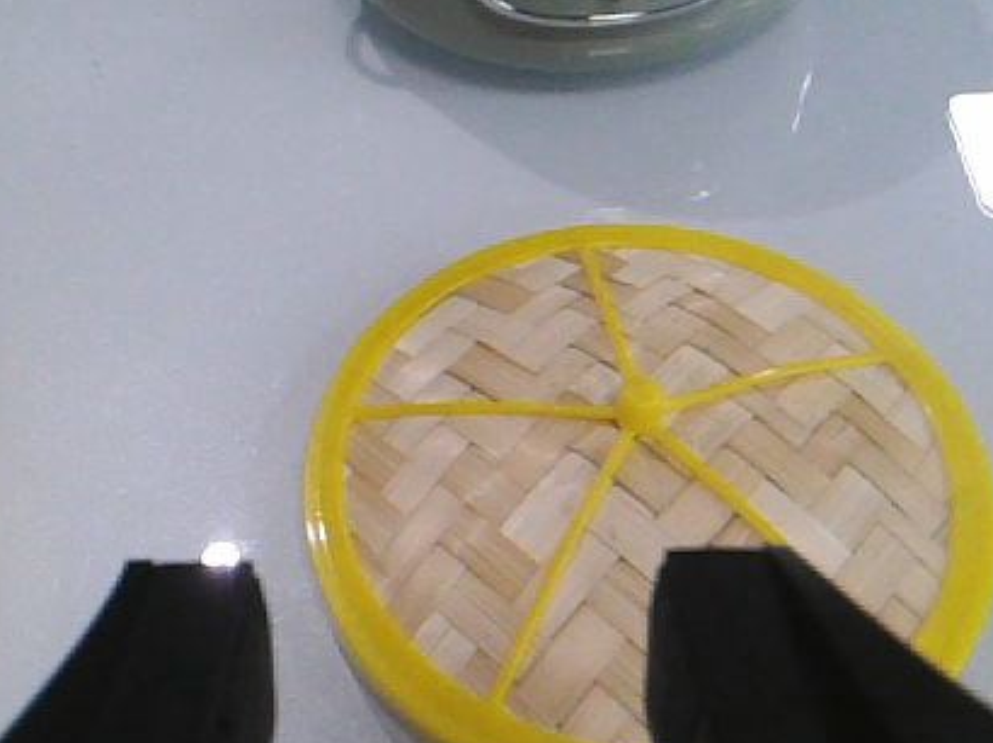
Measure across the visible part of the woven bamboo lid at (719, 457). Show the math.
True size ≈ 21.7 cm
Edges: (349, 652), (921, 352)
Size in pixels = √((921 − 349)² + (652 − 352)²) = 646 px
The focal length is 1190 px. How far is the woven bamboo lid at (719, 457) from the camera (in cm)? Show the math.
Depth = focal length × true size ÷ size in pixels = 1190 × 21.7 ÷ 646 = 40.0 cm
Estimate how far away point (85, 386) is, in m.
0.448
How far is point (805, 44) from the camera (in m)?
0.557
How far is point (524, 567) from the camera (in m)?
0.351
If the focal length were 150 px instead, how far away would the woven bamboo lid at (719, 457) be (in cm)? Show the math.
Depth = focal length × true size ÷ size in pixels = 150 × 21.7 ÷ 646 = 5.0 cm
